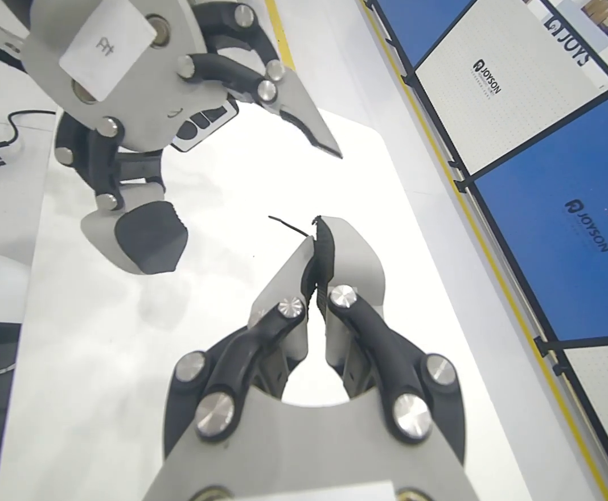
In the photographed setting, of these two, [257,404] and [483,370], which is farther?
[483,370]

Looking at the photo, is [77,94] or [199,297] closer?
[77,94]

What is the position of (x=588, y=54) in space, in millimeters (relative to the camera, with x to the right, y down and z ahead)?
(1932, -1333, 1509)

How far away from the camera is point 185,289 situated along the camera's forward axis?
27.8 cm

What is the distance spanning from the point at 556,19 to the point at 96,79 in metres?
2.928

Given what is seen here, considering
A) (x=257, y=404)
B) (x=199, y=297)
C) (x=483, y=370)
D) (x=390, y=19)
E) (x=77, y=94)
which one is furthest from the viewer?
(x=390, y=19)

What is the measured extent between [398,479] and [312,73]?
85.50 inches

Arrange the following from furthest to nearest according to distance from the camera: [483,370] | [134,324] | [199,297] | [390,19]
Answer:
[390,19]
[483,370]
[199,297]
[134,324]

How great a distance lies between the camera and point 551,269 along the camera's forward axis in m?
1.786

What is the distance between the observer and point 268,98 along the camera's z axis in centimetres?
11.6

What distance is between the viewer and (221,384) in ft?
0.222

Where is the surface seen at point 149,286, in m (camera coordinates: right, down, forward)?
(-0.149, 0.034, 0.263)

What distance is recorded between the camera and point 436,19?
2.308m

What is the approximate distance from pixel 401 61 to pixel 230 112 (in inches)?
135.33

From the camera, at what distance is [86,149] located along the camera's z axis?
0.424 ft

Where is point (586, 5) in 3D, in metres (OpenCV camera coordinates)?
(2.007, -1.737, 1.553)

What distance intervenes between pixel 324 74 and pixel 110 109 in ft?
7.109

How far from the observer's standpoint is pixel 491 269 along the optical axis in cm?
194.7

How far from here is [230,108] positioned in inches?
8.44

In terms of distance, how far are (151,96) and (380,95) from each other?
100.71 inches

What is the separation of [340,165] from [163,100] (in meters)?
0.413

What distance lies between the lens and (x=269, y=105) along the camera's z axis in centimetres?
12.1
